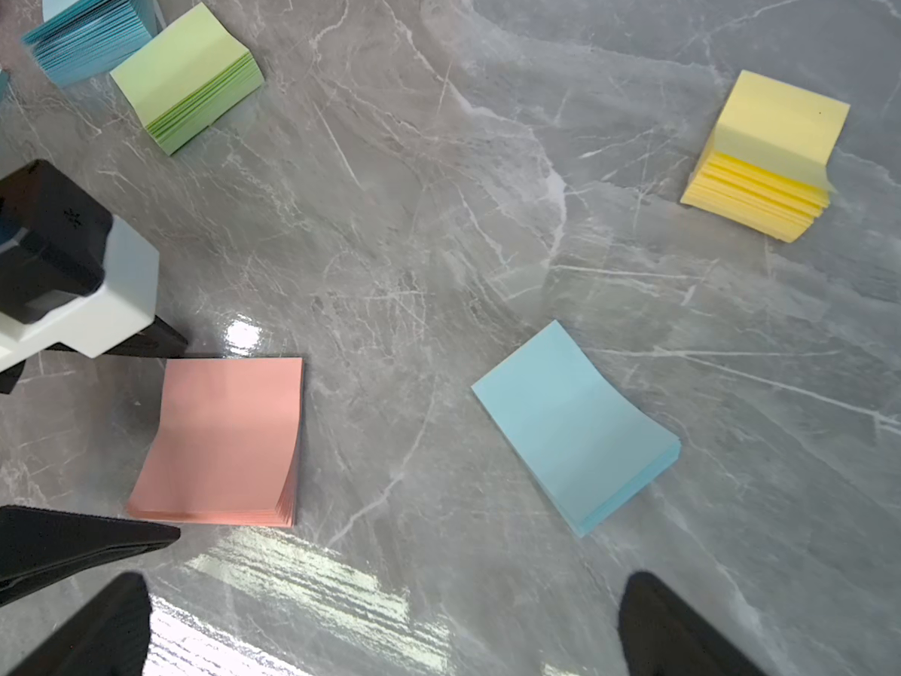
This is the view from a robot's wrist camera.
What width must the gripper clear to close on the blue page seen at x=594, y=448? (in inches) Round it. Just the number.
2
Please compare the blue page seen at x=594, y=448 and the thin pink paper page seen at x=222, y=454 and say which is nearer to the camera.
blue page
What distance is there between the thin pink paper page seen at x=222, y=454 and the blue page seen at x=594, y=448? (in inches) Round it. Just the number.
7
